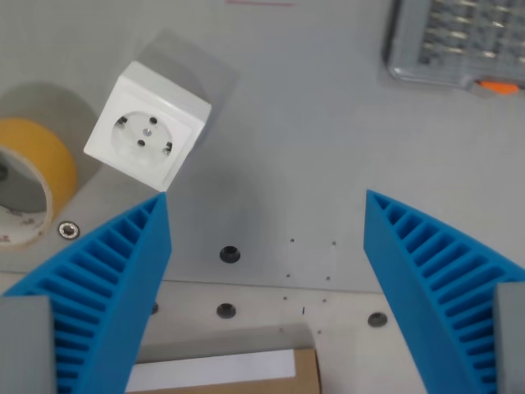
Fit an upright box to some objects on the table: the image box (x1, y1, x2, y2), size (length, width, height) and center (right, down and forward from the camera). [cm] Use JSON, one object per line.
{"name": "white power socket", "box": [84, 62, 211, 191], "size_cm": [6.2, 6.1, 5.0], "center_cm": [-7.8, -5.1, 35.1]}

